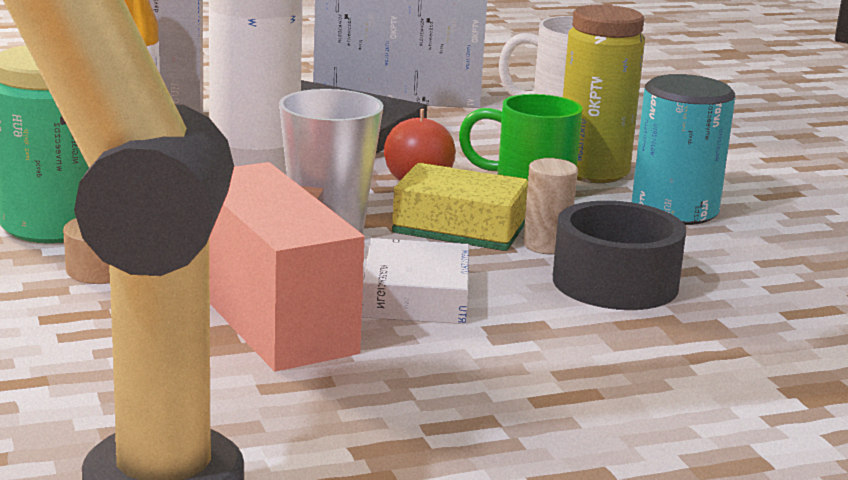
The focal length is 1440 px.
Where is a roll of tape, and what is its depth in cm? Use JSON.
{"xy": [615, 263], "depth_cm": 101.7}
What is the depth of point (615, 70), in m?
1.227
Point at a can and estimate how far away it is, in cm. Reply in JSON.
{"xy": [683, 146], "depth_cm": 116.0}
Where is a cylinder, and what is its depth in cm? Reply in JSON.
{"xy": [547, 201], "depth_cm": 110.0}
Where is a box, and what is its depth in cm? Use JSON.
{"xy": [416, 281], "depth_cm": 99.2}
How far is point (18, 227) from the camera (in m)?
1.081
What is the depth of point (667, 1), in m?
1.955
